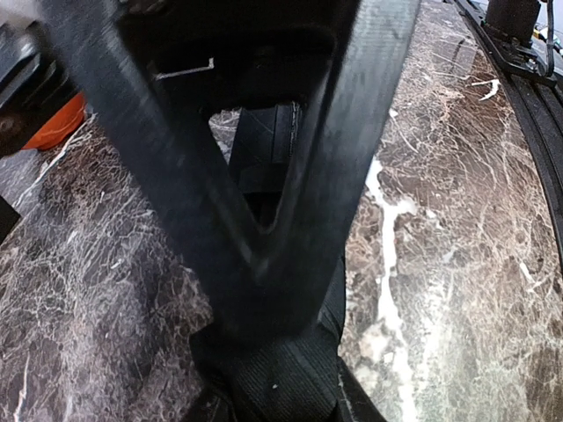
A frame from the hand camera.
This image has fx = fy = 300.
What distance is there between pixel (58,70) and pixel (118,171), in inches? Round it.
4 in
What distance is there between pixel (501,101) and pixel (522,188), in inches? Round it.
4 in
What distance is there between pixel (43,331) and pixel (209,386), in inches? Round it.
4 in
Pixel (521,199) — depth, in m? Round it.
0.13 m
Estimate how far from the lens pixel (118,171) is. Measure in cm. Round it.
17 cm
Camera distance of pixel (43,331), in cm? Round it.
11 cm
